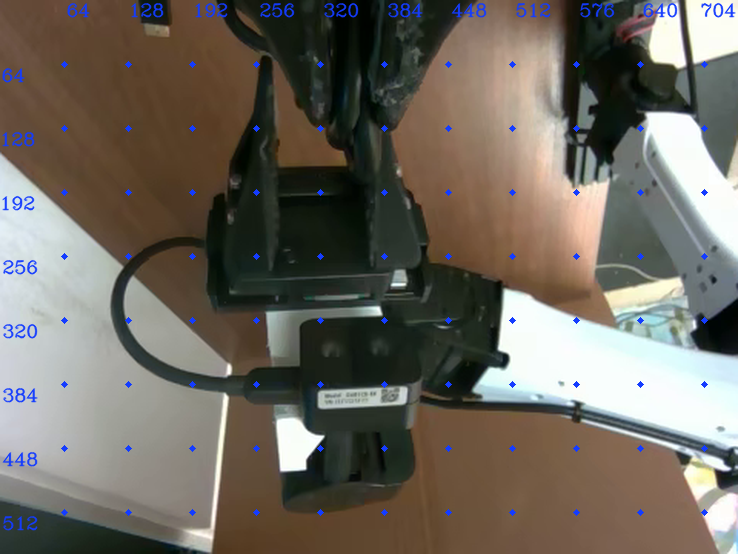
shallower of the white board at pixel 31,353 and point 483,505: the white board at pixel 31,353
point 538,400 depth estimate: 31.5 centimetres
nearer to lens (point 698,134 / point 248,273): point 248,273
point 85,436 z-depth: 69.7 centimetres
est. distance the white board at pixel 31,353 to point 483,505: 72.9 centimetres
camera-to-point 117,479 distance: 74.2 centimetres
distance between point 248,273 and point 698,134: 46.3 centimetres
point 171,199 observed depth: 74.1 centimetres
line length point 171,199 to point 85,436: 36.8 centimetres
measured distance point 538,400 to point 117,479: 69.2 centimetres
